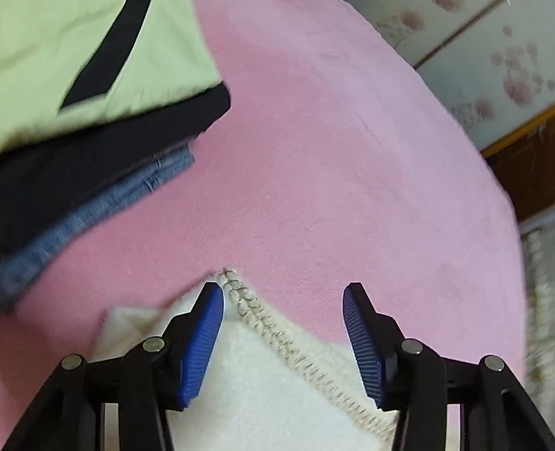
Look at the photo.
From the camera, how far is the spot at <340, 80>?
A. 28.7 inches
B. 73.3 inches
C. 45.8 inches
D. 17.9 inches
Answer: D.
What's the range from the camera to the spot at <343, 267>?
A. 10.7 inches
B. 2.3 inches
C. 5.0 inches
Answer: A.
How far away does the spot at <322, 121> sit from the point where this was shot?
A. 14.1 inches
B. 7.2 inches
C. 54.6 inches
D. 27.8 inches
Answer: A.
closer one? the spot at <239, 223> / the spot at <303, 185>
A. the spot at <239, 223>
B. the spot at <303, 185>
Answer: A.
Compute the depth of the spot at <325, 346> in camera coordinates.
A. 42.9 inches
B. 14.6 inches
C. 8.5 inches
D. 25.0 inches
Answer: C.
